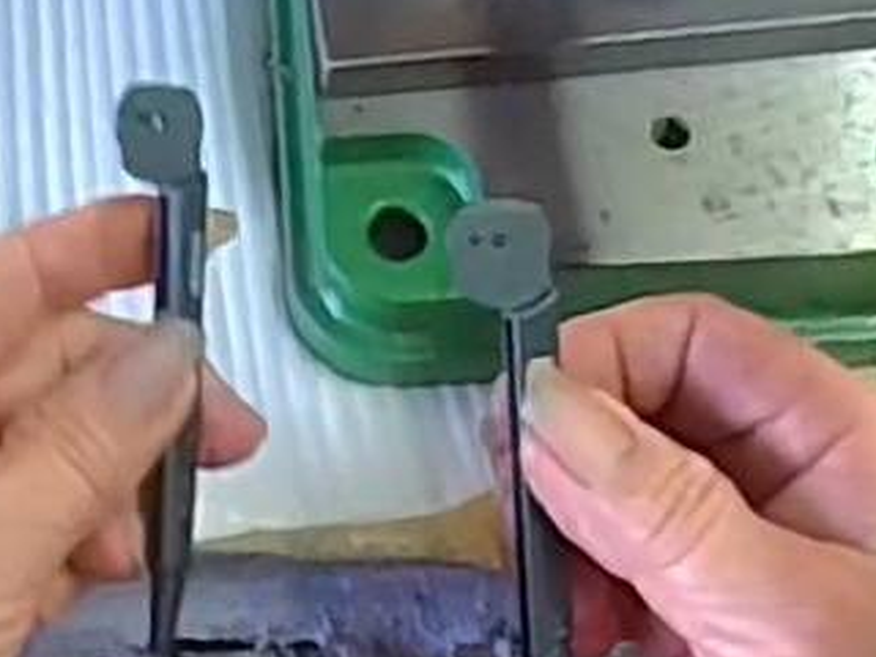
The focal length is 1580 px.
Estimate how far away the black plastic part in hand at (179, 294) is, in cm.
27.7
